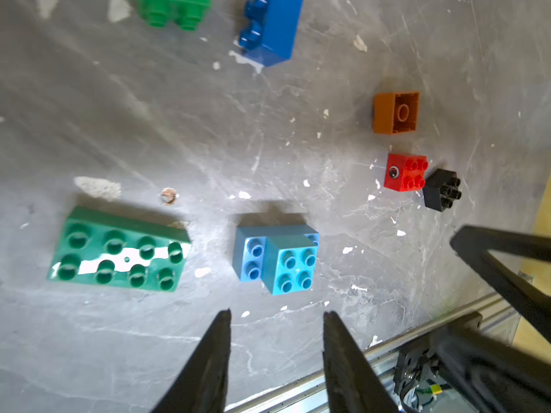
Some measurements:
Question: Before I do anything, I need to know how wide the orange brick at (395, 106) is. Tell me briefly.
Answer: Best guess: 3.8 centimeters.

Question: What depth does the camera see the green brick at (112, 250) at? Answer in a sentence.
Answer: The camera is 13.2 centimeters from the green brick at (112, 250).

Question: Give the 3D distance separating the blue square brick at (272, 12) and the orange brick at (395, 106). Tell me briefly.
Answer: approx 13.0 centimeters

